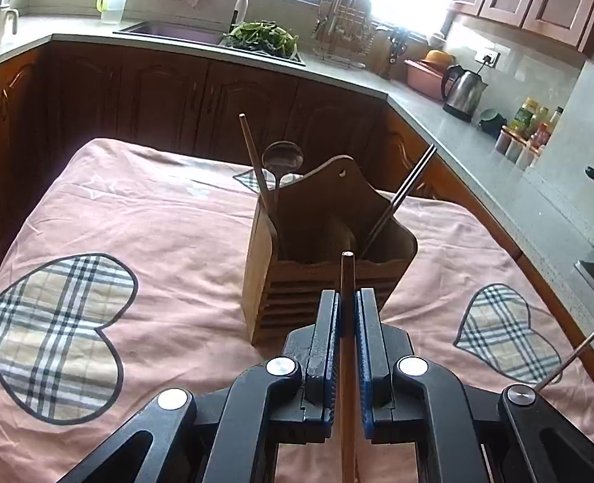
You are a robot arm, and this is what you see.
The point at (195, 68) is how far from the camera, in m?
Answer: approximately 1.153 metres
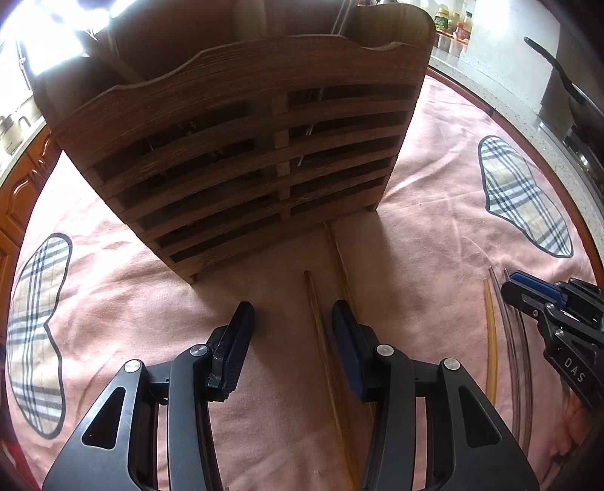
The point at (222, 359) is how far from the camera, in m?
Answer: approximately 0.074 metres
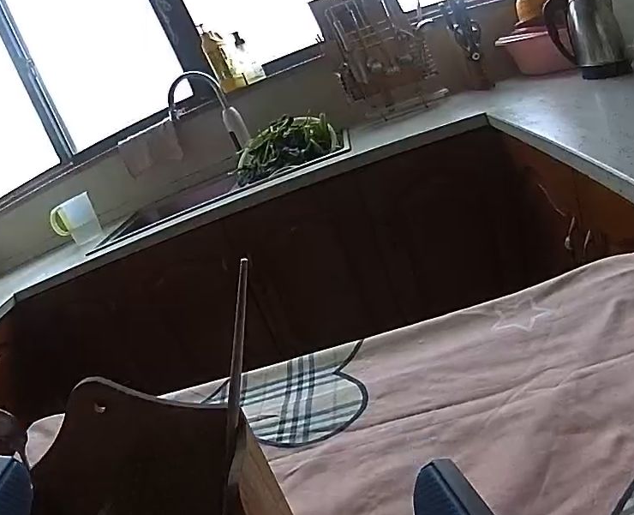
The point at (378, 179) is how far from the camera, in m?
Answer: approximately 1.254 metres
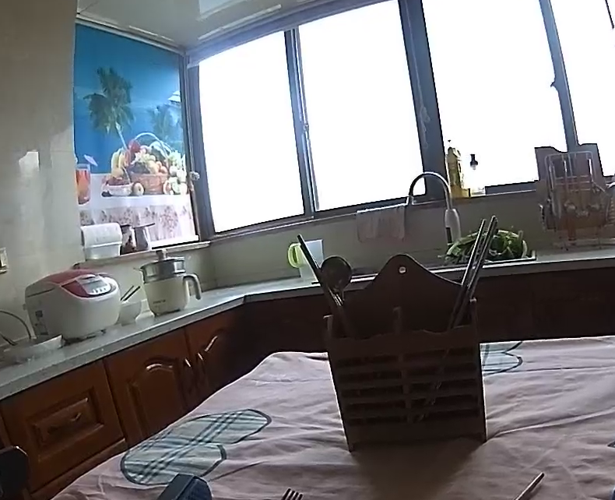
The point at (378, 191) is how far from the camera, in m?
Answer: approximately 2.359 metres
